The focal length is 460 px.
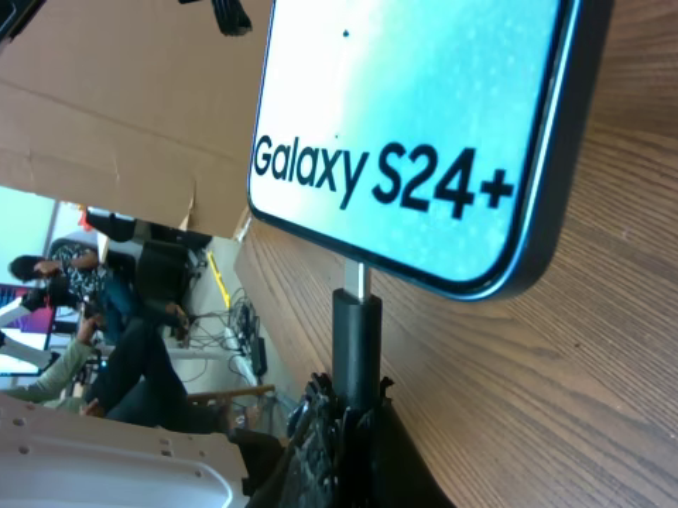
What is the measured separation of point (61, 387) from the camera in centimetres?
202.7

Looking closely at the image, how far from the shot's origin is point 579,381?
0.311 metres

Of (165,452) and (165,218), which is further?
(165,218)

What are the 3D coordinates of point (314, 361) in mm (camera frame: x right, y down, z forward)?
(-31, 141, 602)

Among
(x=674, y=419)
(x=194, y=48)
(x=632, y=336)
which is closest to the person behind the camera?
(x=674, y=419)

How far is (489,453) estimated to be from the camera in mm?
360

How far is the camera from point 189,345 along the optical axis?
335.4cm

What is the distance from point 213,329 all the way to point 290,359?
2.729 meters

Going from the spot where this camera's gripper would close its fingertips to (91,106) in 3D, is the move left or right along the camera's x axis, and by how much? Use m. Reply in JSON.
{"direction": "left", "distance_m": 0.379}

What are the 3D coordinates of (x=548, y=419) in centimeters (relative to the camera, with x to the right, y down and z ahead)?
(15.3, 12.1, 32.4)

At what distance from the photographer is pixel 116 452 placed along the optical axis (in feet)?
0.951

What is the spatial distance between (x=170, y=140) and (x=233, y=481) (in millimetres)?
606

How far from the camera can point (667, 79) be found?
0.297m

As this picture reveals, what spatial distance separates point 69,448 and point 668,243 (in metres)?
0.385

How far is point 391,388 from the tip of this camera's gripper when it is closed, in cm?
39.2

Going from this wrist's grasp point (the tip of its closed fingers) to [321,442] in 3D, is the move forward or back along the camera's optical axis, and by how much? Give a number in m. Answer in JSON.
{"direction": "back", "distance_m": 0.025}

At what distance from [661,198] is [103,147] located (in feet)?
2.453

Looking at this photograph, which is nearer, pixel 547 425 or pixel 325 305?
pixel 547 425

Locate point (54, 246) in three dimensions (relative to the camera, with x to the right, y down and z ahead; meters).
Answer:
(-2.196, -0.061, 3.654)

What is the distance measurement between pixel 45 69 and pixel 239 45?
0.282 meters

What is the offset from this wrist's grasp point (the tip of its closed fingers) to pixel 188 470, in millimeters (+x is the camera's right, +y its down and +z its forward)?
(-106, 112, 220)

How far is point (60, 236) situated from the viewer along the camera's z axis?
371.0 cm

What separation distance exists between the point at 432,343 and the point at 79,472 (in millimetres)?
292

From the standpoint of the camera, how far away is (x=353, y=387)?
3.36 inches

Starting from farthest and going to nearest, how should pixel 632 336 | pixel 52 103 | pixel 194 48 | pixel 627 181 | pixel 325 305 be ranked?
pixel 194 48 > pixel 52 103 > pixel 325 305 > pixel 627 181 > pixel 632 336

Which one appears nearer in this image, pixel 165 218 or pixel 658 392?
pixel 658 392

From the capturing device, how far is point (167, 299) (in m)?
3.688
